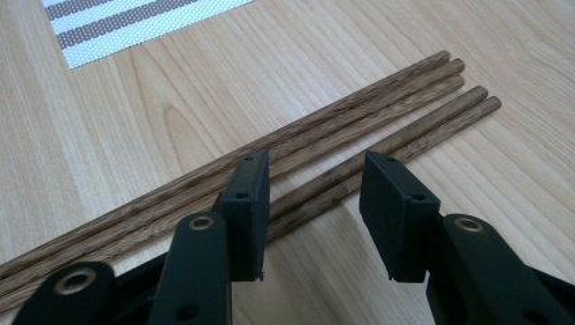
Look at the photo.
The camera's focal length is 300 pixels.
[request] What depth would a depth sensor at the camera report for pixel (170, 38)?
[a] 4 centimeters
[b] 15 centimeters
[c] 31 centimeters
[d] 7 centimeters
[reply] [b] 15 centimeters
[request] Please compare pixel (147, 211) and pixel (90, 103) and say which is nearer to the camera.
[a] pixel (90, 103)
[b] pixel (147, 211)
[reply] [b] pixel (147, 211)
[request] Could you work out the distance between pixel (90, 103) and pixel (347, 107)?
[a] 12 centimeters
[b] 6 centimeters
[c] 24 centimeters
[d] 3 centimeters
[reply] [a] 12 centimeters
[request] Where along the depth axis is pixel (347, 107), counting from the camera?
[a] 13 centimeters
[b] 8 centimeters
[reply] [a] 13 centimeters
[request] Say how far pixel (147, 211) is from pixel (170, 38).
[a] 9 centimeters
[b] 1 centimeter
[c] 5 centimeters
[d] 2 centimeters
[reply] [a] 9 centimeters
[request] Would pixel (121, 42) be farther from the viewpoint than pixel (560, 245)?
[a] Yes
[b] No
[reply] [a] Yes
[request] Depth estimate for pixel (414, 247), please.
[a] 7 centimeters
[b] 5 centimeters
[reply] [a] 7 centimeters
